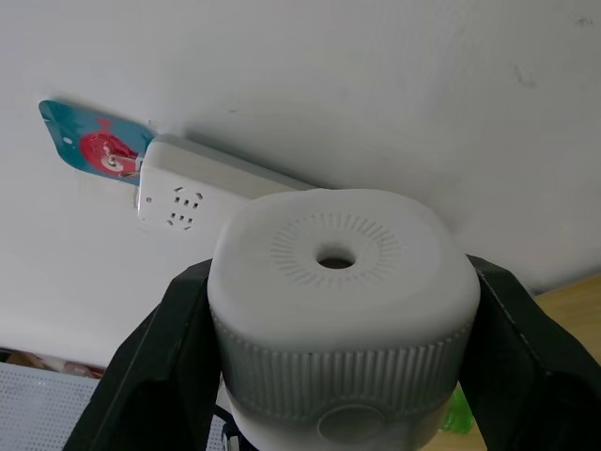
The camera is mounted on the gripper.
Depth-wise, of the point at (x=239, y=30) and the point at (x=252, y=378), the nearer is the point at (x=252, y=378).
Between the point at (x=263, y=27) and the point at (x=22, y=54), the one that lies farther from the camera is the point at (x=22, y=54).
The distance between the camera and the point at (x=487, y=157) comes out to 212 mm.
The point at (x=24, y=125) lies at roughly 245 mm from the camera.
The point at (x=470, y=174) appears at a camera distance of 226 mm.
